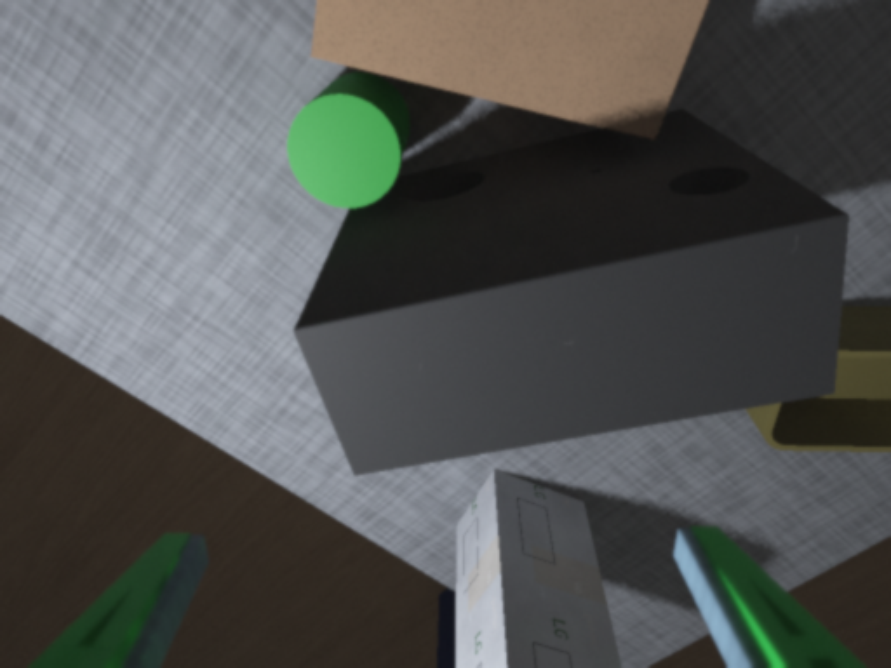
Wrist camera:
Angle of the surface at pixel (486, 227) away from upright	0°
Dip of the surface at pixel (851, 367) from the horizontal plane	0°
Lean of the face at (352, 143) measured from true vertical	90°
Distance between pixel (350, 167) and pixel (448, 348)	4.5in
